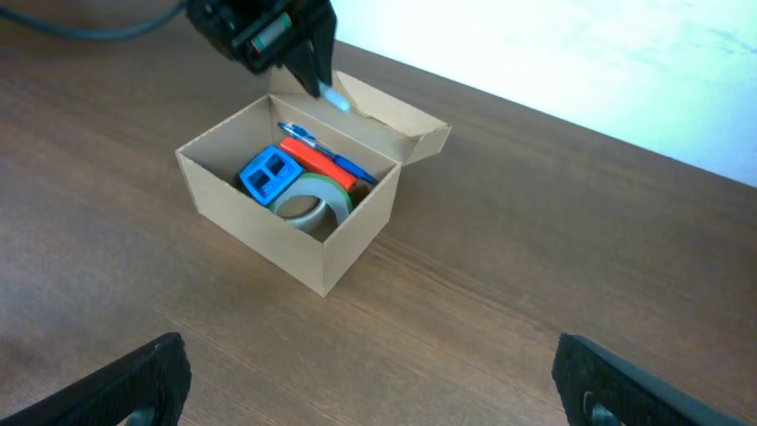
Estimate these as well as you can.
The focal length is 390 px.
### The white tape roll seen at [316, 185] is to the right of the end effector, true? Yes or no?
No.

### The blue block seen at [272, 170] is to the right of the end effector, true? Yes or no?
No.

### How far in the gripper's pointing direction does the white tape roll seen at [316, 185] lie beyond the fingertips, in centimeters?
~33.0 centimeters.

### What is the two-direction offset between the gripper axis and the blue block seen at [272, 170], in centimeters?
11.1 centimeters left; 5.9 centimeters down.

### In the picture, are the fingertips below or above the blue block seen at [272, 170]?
Below.

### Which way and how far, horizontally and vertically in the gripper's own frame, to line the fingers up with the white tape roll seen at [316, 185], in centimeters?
6.8 centimeters left; 8.0 centimeters down.

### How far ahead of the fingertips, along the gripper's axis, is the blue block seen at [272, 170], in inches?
~12.4 inches.

